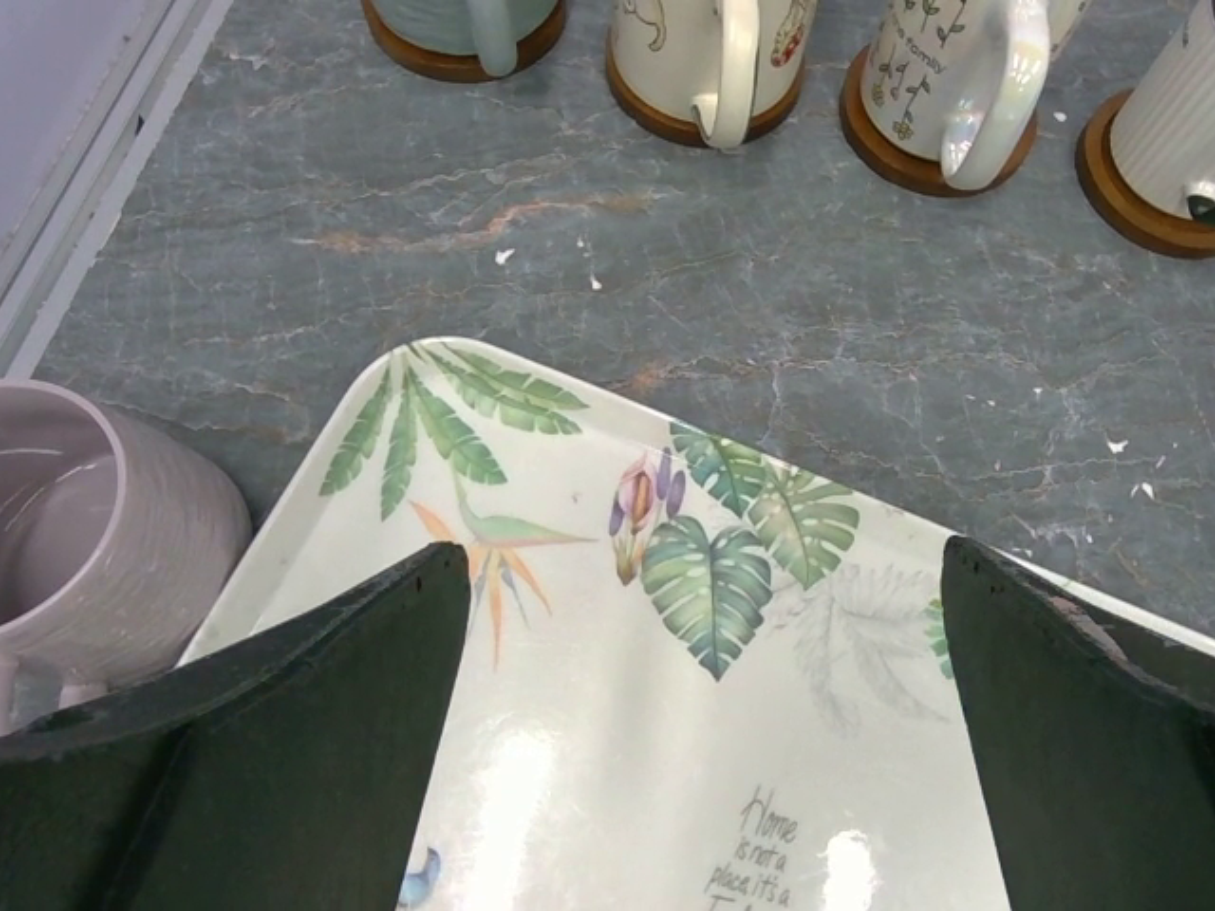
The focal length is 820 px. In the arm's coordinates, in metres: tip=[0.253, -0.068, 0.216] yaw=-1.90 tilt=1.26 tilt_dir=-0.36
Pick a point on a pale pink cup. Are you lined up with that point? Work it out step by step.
Pale pink cup: pixel (69, 522)
Where the gripper would land if it went straight down: (656, 685)
Error right in the picture: about -0.241 m
Error up in the picture: about 0.063 m
Picture right, in the arm's axes = (cos(yaw), sin(yaw)) = (cos(-1.90), sin(-1.90)) = (-0.323, -0.946)
Picture up, in the arm's axes = (-sin(yaw), cos(yaw)) = (0.946, -0.323)
Move = error right * picture right + error up * picture up = -0.241 * (-0.323, -0.946) + 0.063 * (0.946, -0.323) = (0.137, 0.208) m
Goal = tip + move = (0.253, -0.068) + (0.137, 0.208) = (0.390, 0.140) m
Length of the move = sqrt(0.137^2 + 0.208^2) = 0.249 m
Lined up (within 0.02 m)? 0.249 >= 0.02, so no
